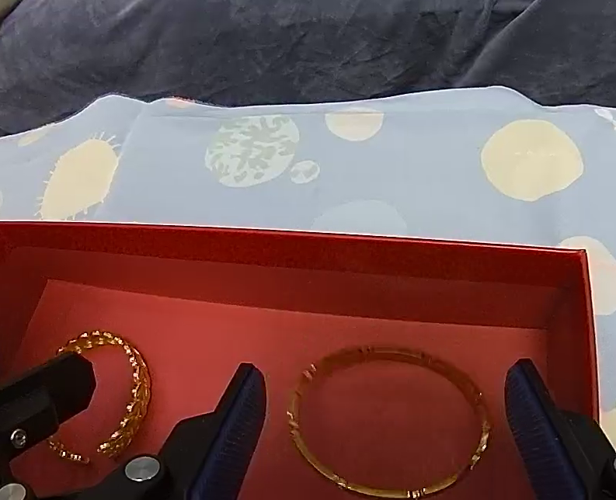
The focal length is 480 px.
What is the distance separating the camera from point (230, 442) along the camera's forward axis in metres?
0.092

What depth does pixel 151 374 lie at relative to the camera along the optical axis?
18.3cm

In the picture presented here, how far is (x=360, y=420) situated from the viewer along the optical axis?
0.506 feet

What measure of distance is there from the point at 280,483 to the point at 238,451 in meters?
0.064

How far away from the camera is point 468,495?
0.131 meters

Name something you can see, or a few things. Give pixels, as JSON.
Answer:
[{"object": "bangle", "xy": [391, 423]}]

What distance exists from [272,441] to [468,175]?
0.138 m

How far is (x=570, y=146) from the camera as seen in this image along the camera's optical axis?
7.68 inches

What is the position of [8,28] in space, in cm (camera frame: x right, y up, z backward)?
(-58.8, 41.1, -71.8)

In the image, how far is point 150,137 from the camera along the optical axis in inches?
10.76

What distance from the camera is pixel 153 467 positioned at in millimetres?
77

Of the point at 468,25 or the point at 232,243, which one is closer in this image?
the point at 232,243

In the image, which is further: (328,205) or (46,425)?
(328,205)

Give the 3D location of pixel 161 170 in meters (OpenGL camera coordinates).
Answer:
(-0.081, 0.043, -0.254)

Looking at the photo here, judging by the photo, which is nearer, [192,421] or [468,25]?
[192,421]

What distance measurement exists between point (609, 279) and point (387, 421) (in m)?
0.101

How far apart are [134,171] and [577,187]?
8.98 inches

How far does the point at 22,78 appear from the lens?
0.742 m
